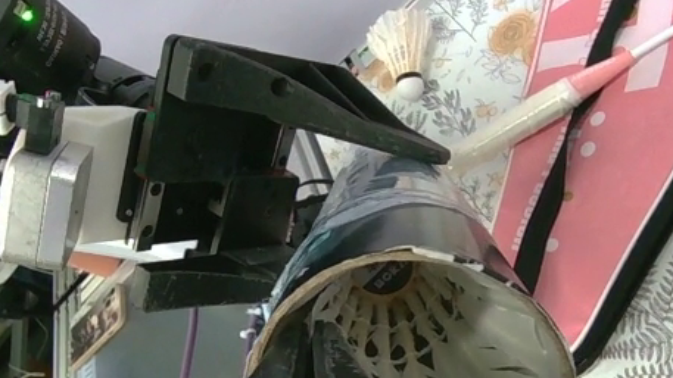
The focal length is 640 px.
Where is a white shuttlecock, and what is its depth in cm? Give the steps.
Pixel: (398, 37)
Opposite edges: (370, 50), (424, 56)
Apparent size = √((424 - 370)² + (56 - 50)²) = 54 px
True size ≈ 5.4 cm
Depth = focal length × true size / apparent size = 640 × 5.4 / 54 = 64.0 cm
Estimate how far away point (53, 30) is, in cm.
28.5
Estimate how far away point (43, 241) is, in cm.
23.3
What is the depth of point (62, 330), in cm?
105.0
